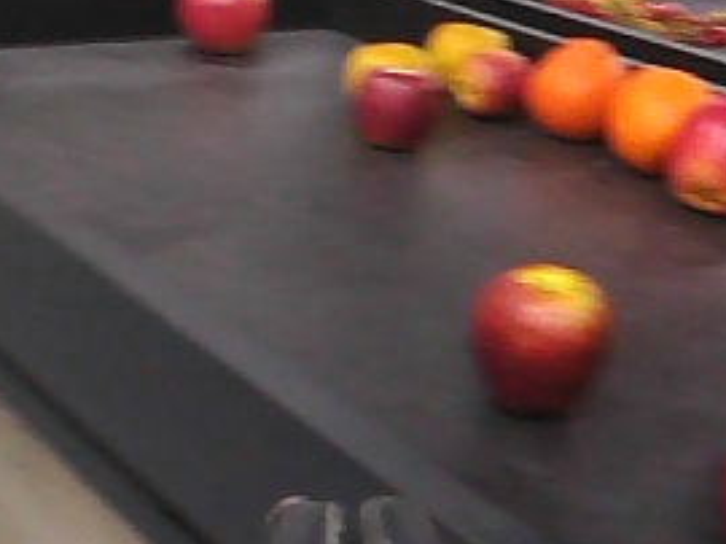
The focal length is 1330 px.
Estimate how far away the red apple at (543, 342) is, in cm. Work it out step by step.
Physical size ~ 8.2 cm
Edges: (543, 265), (543, 416)
Apparent size = 416 - 265 = 151 px
Depth = focal length * physical size / apparent size = 1330 * 8.2 / 151 = 72.2 cm
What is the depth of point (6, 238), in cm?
78.8
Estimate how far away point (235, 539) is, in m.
0.634
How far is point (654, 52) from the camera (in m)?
1.408
